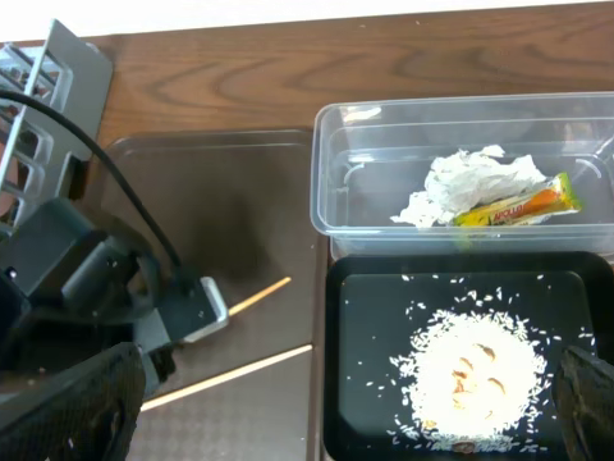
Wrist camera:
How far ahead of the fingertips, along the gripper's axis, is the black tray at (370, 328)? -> The approach depth from the fingertips to the black tray at (370, 328) is about 0.270 m.
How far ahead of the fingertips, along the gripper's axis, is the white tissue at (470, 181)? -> The approach depth from the fingertips to the white tissue at (470, 181) is about 0.349 m.
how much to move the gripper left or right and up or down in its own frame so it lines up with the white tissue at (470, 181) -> The alignment correction needed for the white tissue at (470, 181) in the gripper's frame is 0.132 m to the right and 0.065 m down.
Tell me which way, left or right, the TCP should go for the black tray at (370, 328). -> To line up with the black tray at (370, 328), the gripper must shift right.
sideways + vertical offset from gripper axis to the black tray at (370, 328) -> The in-plane displacement from the gripper axis to the black tray at (370, 328) amounts to 0.026 m to the right and 0.196 m down.
